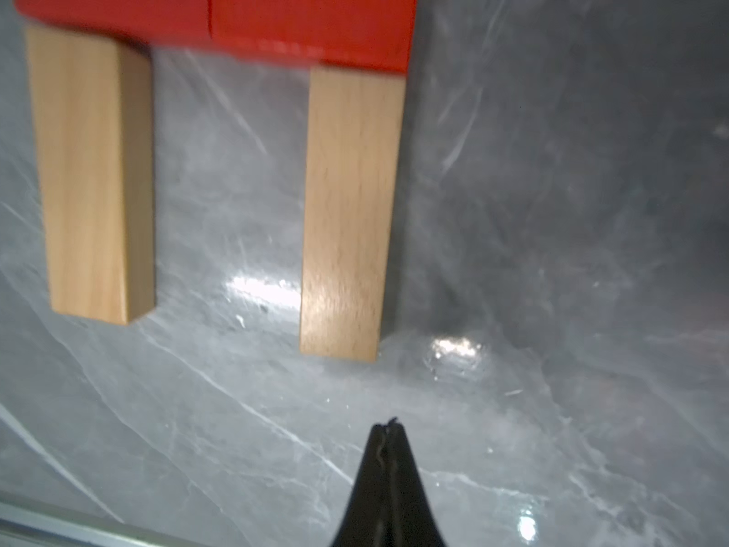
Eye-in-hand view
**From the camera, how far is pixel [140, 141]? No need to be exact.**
11 cm

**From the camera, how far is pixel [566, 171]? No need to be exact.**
10 cm

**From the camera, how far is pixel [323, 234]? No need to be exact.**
10 cm

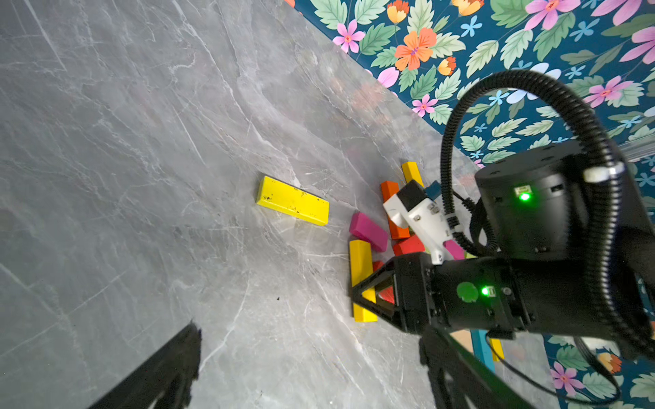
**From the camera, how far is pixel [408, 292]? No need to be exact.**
21 cm

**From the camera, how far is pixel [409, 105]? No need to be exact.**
56 cm

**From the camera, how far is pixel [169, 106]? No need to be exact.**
23 cm

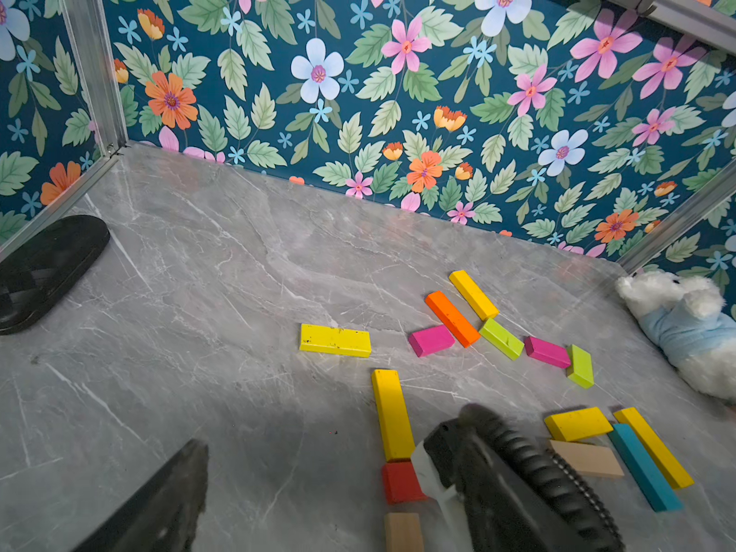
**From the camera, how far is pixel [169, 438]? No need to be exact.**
26 cm

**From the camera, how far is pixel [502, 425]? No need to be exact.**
11 cm

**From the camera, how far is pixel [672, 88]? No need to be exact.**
59 cm

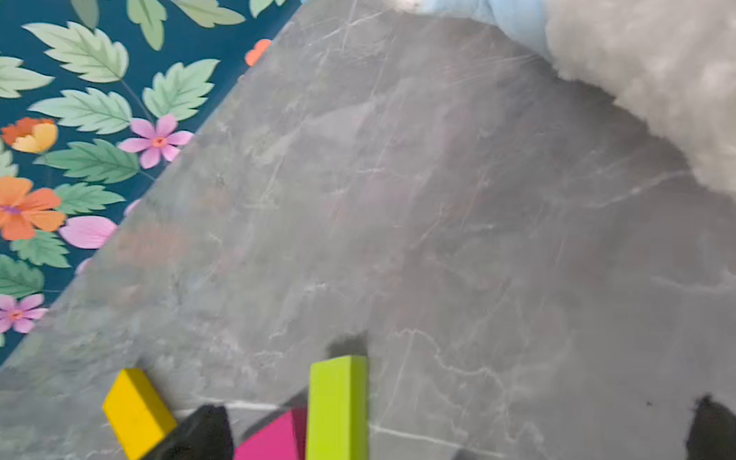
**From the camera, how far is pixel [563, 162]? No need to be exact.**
23 cm

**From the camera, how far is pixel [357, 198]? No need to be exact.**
32 cm

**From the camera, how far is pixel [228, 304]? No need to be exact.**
37 cm

